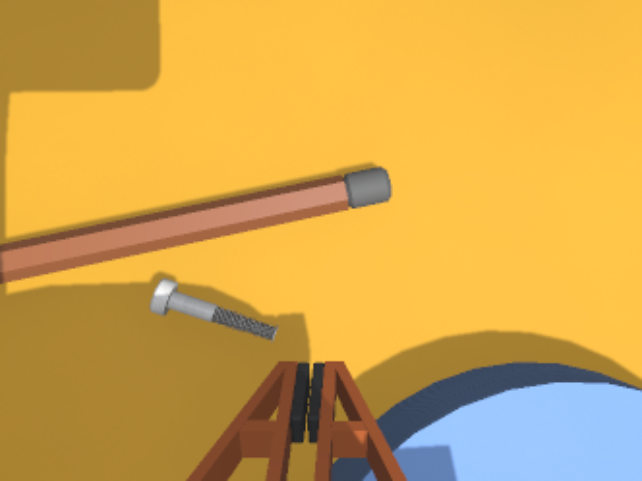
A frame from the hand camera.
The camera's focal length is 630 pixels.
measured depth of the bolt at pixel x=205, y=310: 137 millimetres
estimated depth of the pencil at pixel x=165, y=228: 135 millimetres
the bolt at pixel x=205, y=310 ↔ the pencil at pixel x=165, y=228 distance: 19 millimetres
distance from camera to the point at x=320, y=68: 145 millimetres
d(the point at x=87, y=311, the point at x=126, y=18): 67 millimetres
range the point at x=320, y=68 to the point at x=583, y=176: 69 millimetres
